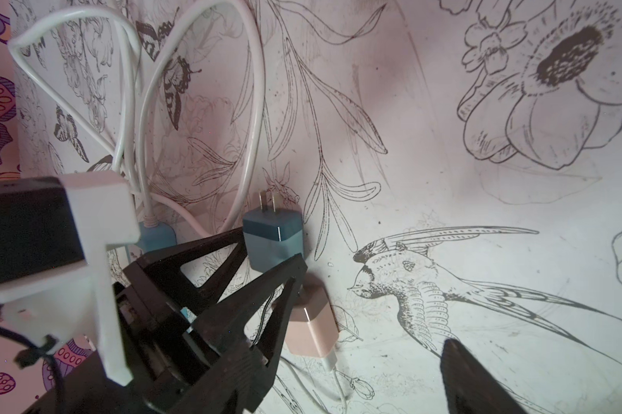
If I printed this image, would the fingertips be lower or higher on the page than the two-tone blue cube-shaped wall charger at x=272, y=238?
The fingertips are lower in the image.

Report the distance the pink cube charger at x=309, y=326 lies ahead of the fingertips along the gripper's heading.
Around 7.5 cm forward.

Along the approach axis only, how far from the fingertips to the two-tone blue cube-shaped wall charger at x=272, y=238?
Around 9.5 cm forward.

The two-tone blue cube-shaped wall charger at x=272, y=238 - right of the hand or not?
No.

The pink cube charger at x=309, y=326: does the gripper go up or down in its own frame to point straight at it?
Move the gripper down.

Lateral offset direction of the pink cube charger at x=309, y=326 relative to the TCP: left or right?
Left, no doubt.

